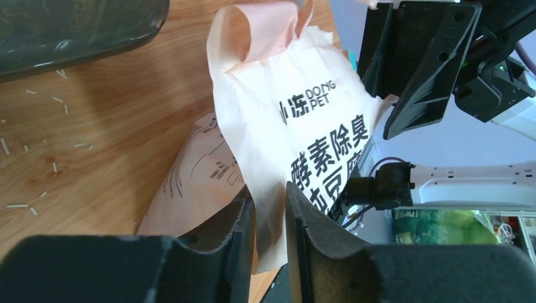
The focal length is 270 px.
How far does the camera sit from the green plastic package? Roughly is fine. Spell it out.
eighty-three centimetres

